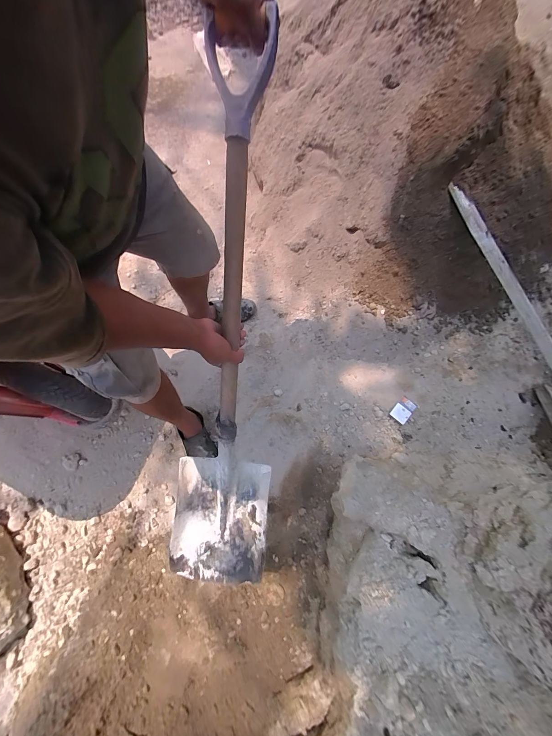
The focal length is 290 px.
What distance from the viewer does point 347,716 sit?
0.663 meters

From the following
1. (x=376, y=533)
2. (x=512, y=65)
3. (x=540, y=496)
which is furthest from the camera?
(x=512, y=65)

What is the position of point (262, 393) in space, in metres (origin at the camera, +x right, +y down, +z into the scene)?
(-0.052, 0.093, 1.081)

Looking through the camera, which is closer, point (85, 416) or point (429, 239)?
point (85, 416)

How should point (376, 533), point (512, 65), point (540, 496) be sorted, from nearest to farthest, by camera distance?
point (540, 496) → point (376, 533) → point (512, 65)

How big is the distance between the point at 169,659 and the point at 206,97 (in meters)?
2.239

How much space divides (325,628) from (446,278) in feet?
3.818

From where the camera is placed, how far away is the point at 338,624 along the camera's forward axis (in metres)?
0.757

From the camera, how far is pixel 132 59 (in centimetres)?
24.8

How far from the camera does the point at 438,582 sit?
25.41 inches

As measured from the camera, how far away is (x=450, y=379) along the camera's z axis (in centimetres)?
105.9

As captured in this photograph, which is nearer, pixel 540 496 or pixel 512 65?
pixel 540 496

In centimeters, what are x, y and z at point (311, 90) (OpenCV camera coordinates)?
(11.7, -93.7, 94.4)

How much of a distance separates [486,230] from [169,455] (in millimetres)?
1284

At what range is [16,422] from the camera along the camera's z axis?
1026 mm

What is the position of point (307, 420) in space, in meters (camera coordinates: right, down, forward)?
(0.112, 0.185, 1.056)

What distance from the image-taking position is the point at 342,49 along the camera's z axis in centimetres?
85.9

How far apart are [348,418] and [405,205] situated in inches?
29.91

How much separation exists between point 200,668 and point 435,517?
2.549 feet

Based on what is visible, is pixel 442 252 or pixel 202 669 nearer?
pixel 202 669

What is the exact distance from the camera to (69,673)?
76.3 centimetres

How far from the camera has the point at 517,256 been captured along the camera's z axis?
103.3 centimetres

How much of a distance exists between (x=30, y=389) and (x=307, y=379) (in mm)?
853
